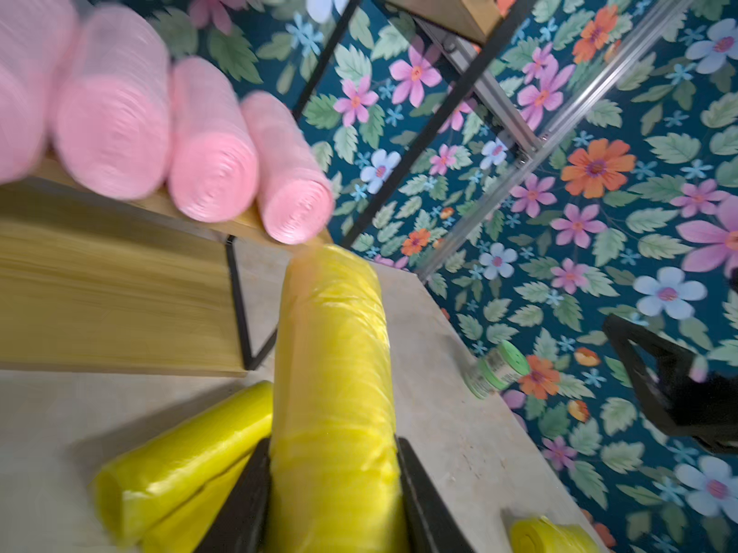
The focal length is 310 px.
Q1. Tell me the distance from the viewpoint to pixel 254,190. Report lengths in cm.
A1. roughly 16.9 cm

Q2. Of pixel 87,98 and pixel 201,28, which sits deeper in the scene?
A2. pixel 201,28

Q3. What distance is pixel 52,109 from the camera at (cm)?
A3. roughly 10.7 cm

Q4. What's the depth of pixel 417,30 in this frame (cm)?
A4. roughly 47.8 cm

Q5. From where this photo was taken, how far away is pixel 71,84 (cm)?
A5. roughly 11.0 cm

Q6. How far from the camera would you say pixel 478,91 is (cm)?
A6. roughly 56.8 cm

Q7. Estimate the distance that separates pixel 201,28 and pixel 71,84. Report lengths in cm.
A7. roughly 32.6 cm

Q8. Estimate the real-world distance between pixel 478,91 and pixel 87,98. Report lengths in cm.
A8. roughly 59.6 cm

